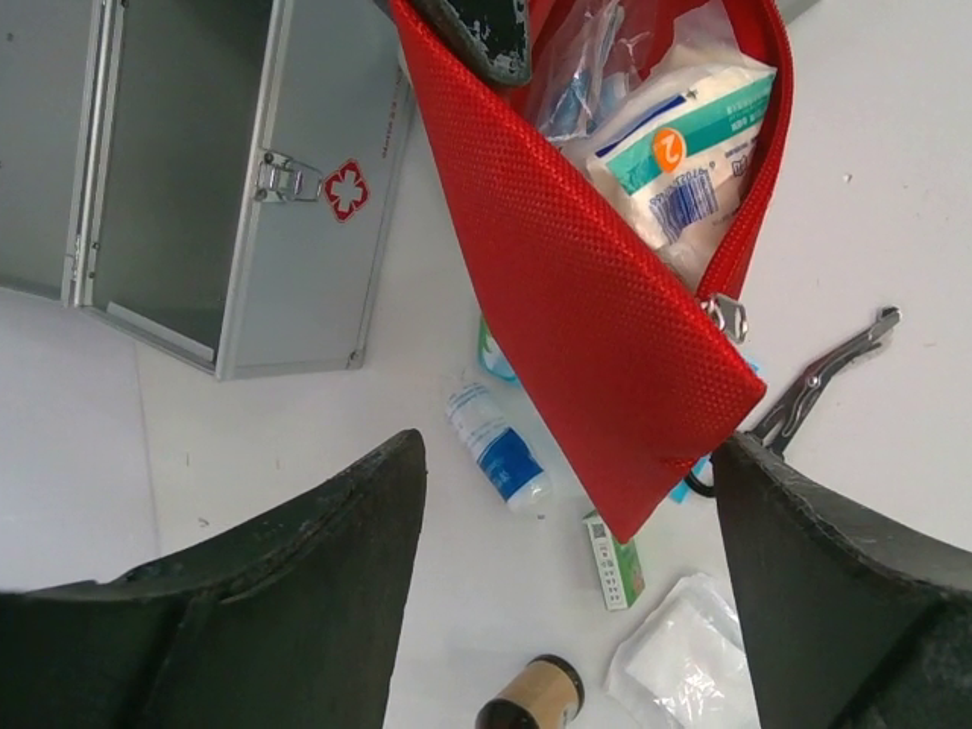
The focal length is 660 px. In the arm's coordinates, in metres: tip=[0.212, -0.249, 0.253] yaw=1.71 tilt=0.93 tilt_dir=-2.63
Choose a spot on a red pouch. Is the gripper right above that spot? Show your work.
Red pouch: pixel (641, 386)
Spot straight below the gripper: (583, 441)
Error right in the image ≈ 0.022 m
Error up in the image ≈ 0.015 m
Image right, in the arm's axes = (cos(yaw), sin(yaw)) = (cos(1.71), sin(1.71)) = (-0.139, 0.990)
Image up, in the arm's axes = (-sin(yaw), cos(yaw)) = (-0.990, -0.139)
Move = error right × image right + error up × image up = 0.022 × (-0.139, 0.990) + 0.015 × (-0.990, -0.139) = (-0.018, 0.020) m
New position = tip + move = (0.212, -0.249) + (-0.018, 0.020) = (0.194, -0.229) m
Length of the move = √((-0.018)² + 0.020²) = 0.027 m
Lined up (within 0.02 m)? 0.027 ≥ 0.02, so no
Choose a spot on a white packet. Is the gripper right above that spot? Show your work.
White packet: pixel (678, 669)
Spot straight below the gripper: (583, 441)
Error right in the image ≈ -0.048 m, after correcting for the viewing angle (in raw pixels, the point is right of the landing spot)
Error up in the image ≈ -0.166 m
Image right, in the arm's axes = (cos(yaw), sin(yaw)) = (cos(1.71), sin(1.71)) = (-0.139, 0.990)
Image up, in the arm's axes = (-sin(yaw), cos(yaw)) = (-0.990, -0.139)
Move = error right × image right + error up × image up = -0.048 × (-0.139, 0.990) + (-0.166) × (-0.990, -0.139) = (0.171, -0.024) m
New position = tip + move = (0.212, -0.249) + (0.171, -0.024) = (0.383, -0.273) m
Length of the move = √(0.171² + (-0.024)²) = 0.173 m
Lined up (within 0.02 m)? 0.173 ≥ 0.02, so no
